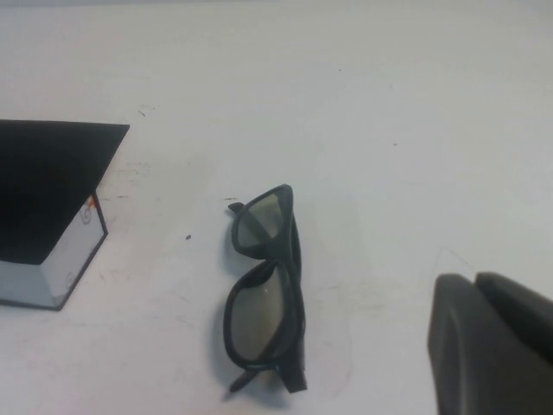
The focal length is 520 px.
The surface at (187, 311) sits 11.7 inches from the camera.
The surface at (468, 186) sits 15.0 inches from the camera.
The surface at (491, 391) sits 2.7 inches from the camera.
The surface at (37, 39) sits 24.5 inches from the camera.
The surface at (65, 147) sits 13.9 inches from the camera.
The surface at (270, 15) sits 26.4 inches from the camera.
